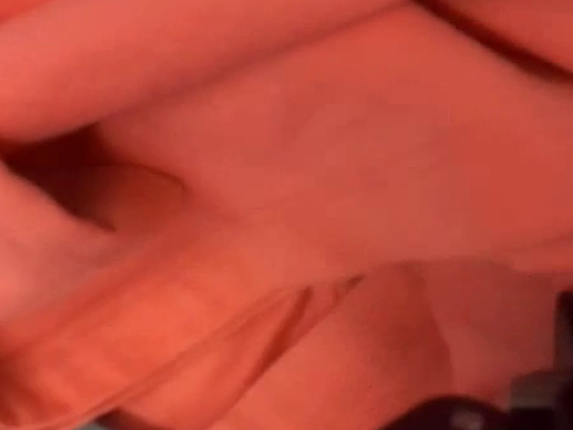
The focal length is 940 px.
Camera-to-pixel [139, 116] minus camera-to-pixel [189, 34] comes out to 2.7 cm.
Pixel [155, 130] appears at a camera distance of 18.2 cm.
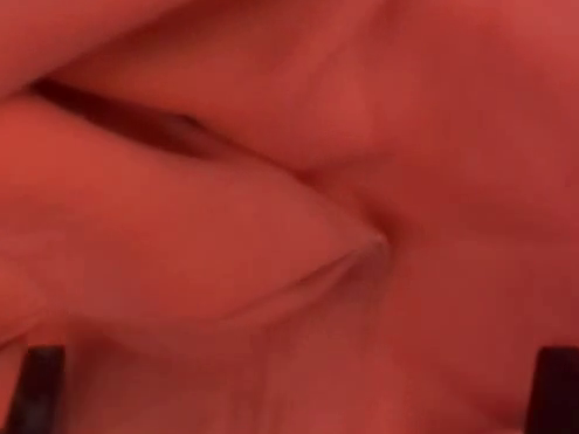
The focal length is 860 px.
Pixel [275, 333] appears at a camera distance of 16.9 cm.
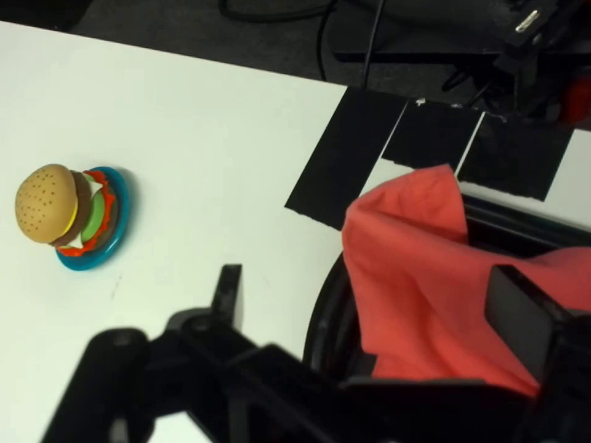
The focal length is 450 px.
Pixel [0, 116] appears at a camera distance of 54.3 cm.
